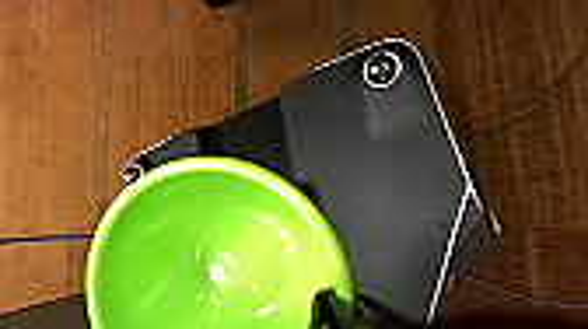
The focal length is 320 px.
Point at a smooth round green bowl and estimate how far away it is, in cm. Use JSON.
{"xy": [215, 257], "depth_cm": 15.8}
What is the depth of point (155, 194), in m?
0.143
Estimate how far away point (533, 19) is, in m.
0.616
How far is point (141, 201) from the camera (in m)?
0.140
